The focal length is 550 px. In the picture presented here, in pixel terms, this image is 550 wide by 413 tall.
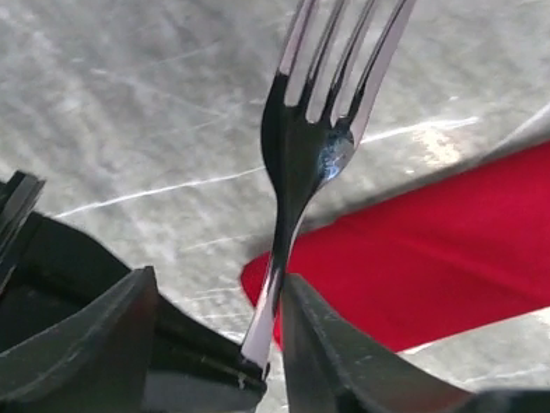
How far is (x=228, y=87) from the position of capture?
0.314 metres

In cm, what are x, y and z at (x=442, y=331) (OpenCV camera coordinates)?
(9.3, 7.0, 31.0)

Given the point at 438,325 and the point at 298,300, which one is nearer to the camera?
the point at 298,300

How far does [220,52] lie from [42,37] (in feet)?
0.402

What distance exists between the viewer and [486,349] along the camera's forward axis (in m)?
0.320

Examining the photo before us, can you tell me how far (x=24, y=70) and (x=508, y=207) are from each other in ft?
0.994

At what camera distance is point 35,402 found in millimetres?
63

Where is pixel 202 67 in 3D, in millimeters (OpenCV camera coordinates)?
(-42, -79, 314)

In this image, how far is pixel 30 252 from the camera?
5.90 inches

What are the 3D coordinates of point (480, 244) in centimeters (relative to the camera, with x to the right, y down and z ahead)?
(10.2, 1.9, 27.9)

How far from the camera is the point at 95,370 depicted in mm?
86

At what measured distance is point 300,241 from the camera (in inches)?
12.42

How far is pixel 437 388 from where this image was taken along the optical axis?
0.249 ft

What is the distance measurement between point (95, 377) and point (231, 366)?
3.10 inches

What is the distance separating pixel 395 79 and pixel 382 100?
0.012 metres

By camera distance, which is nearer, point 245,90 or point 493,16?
point 493,16

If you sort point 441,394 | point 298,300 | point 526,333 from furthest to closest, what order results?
point 526,333
point 298,300
point 441,394

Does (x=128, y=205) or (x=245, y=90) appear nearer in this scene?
(x=245, y=90)

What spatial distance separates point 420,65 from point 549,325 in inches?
6.20

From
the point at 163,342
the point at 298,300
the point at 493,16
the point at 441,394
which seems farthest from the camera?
the point at 493,16

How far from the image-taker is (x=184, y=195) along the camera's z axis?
0.347m

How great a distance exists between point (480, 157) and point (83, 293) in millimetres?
214

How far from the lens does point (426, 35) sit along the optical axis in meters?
0.274
